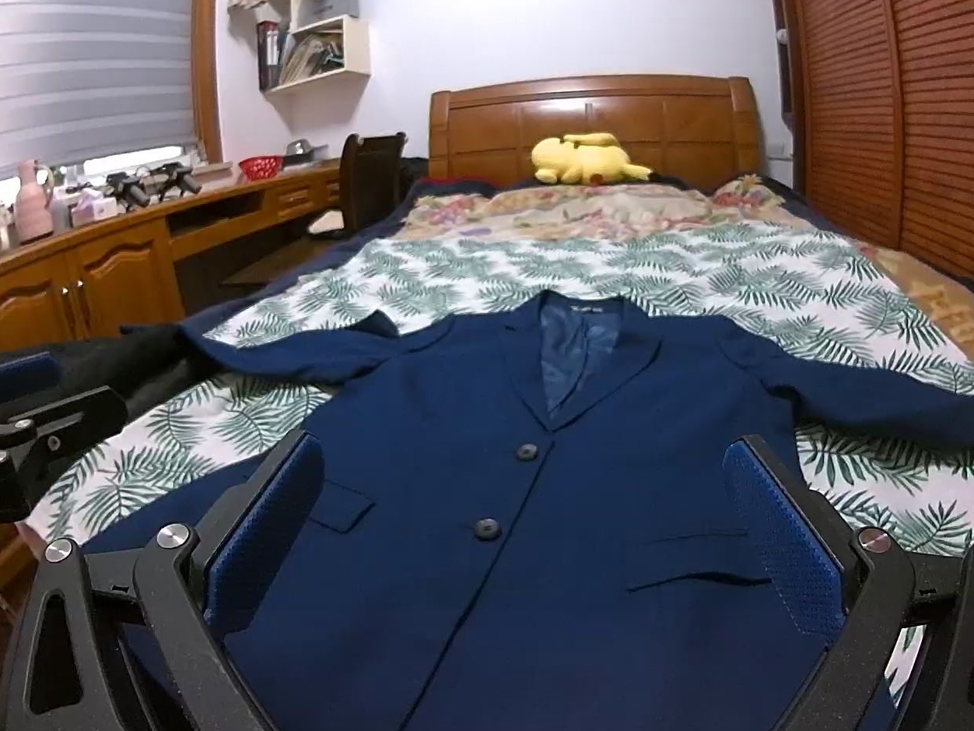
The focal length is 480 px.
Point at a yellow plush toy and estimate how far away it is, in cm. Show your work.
Pixel: (592, 158)
Edge pixels: (531, 158), (628, 158)
Size in the image = 628 - 531 = 97 px
True size ~ 38.5 cm
Distance = focal length * true size / size in the image = 480 * 38.5 / 97 = 190.5 cm
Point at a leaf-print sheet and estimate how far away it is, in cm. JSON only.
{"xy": [808, 291], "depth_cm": 66.8}
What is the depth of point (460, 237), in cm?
133.9
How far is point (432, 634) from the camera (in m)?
0.215
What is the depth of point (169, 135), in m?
1.528
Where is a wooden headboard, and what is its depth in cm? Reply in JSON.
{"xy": [691, 130], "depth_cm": 187.3}
